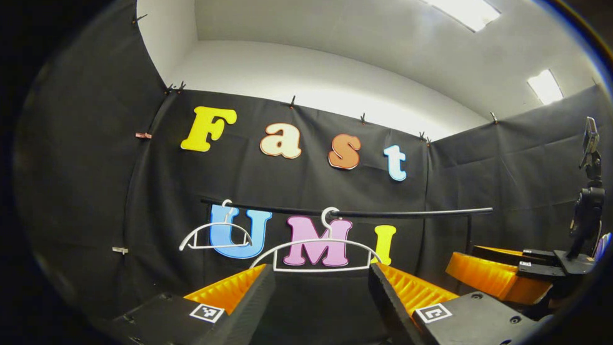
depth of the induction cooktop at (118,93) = Can't see any induction cooktop
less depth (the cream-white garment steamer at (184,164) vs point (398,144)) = Not in the image
estimated depth of the black rail at (359,214) = 46.1 cm
spatial distance point (258,189) to point (395,205) = 79.6 cm
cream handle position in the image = Not in this picture
